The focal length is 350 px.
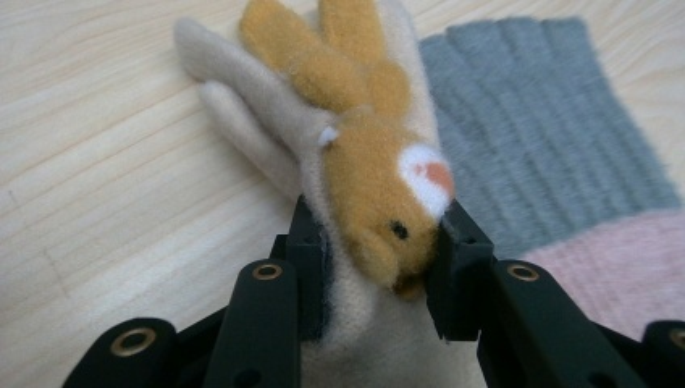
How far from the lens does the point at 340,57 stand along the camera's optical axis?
0.345ft

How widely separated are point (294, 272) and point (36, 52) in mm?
152

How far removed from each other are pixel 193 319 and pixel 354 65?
0.303ft

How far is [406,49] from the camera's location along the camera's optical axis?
123 mm

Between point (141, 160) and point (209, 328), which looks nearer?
point (209, 328)

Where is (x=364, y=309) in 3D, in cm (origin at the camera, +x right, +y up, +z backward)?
(0.5, -2.7, -8.2)

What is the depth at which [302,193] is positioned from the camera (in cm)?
9.6

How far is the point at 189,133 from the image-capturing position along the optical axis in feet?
0.439

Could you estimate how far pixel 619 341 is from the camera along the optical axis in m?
0.061

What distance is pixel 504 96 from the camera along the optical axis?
14.9 cm

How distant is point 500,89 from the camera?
150mm

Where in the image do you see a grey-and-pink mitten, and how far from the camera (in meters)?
(548, 152), 0.136 meters

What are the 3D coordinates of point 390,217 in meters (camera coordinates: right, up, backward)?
(0.011, -0.005, -0.081)

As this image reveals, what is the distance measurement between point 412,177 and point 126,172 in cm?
10.3

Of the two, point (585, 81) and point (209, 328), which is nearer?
point (209, 328)

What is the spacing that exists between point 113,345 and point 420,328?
64mm

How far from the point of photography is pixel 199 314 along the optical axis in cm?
10.9

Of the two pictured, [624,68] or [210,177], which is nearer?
[210,177]
